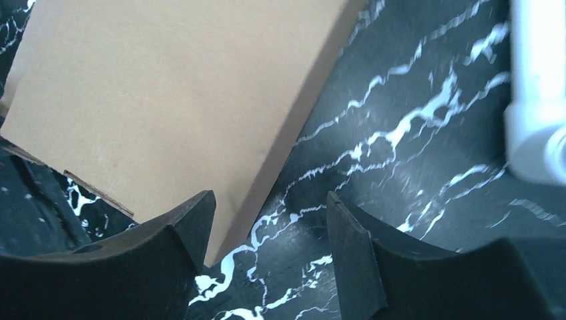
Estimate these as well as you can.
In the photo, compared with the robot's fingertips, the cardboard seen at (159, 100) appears higher.
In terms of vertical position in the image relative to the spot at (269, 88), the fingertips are further down.
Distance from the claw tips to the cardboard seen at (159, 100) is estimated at 3.7 in.
